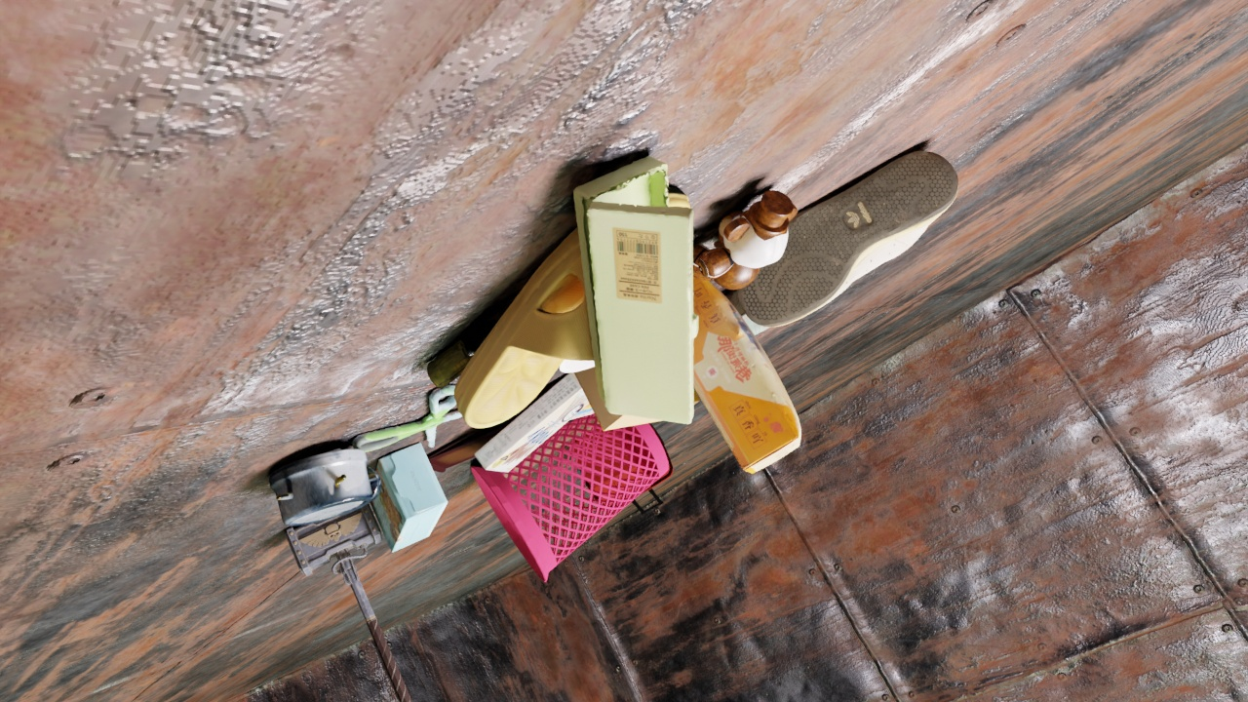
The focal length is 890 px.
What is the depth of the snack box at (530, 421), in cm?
104.5
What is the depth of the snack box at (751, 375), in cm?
92.7
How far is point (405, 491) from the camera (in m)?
0.992
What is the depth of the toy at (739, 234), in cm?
77.5
